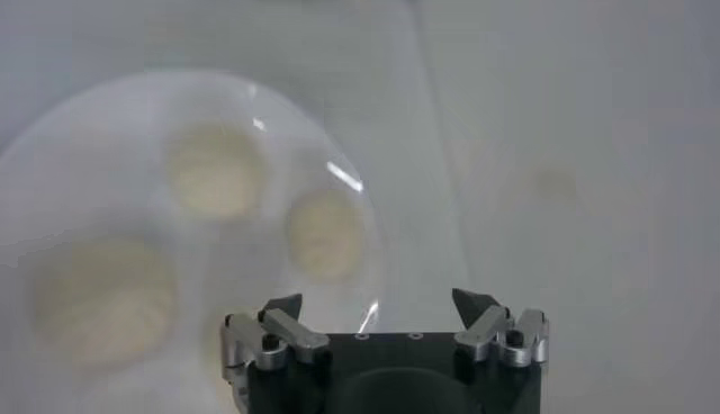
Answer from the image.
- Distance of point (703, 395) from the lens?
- 349 mm
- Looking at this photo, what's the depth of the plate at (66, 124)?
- 251 mm
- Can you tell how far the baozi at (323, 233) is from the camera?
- 378 mm
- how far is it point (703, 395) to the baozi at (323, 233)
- 395 mm
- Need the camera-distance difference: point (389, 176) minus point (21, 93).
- 211 mm
